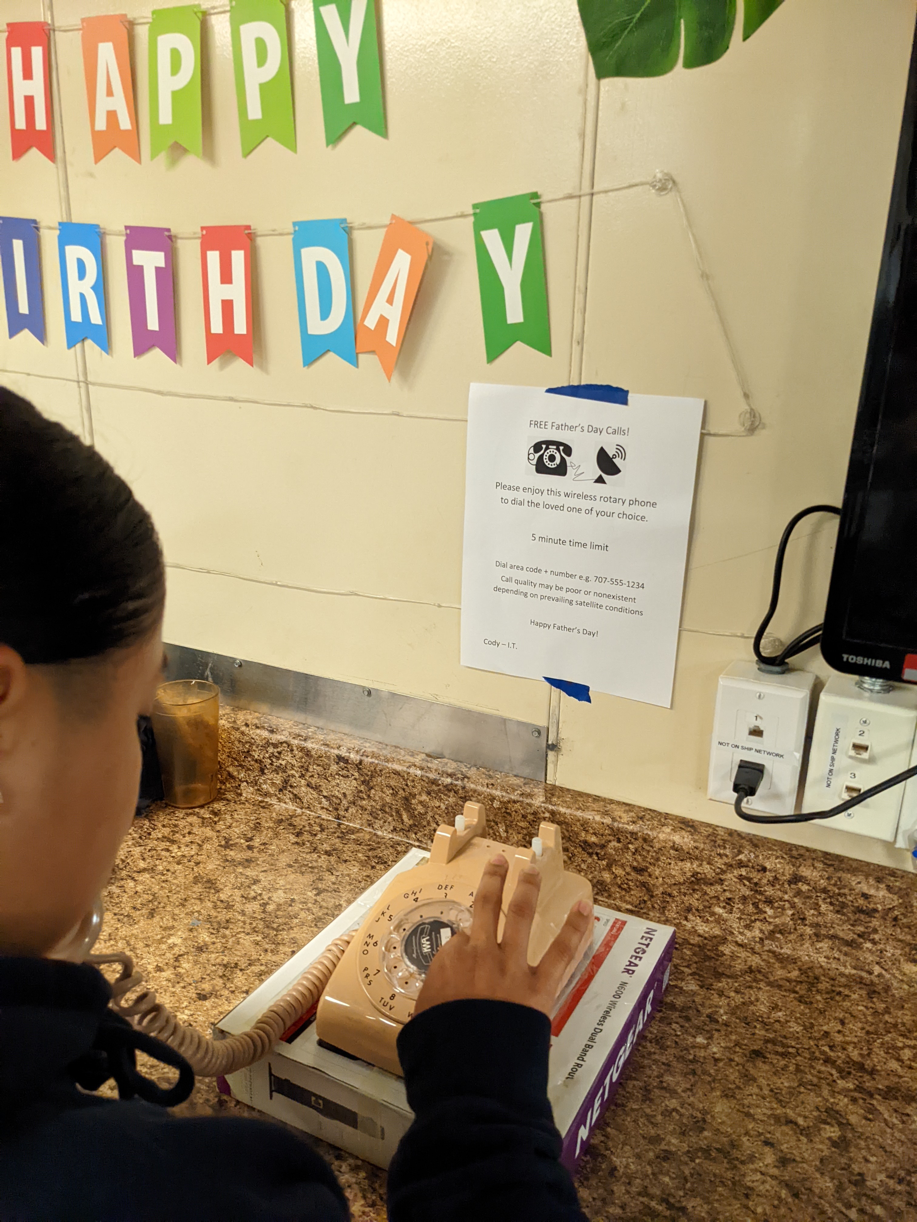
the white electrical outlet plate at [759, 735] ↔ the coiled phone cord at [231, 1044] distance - 18 inches.
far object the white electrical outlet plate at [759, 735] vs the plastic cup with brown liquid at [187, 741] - The plastic cup with brown liquid.
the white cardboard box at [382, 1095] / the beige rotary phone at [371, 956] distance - 4 inches.
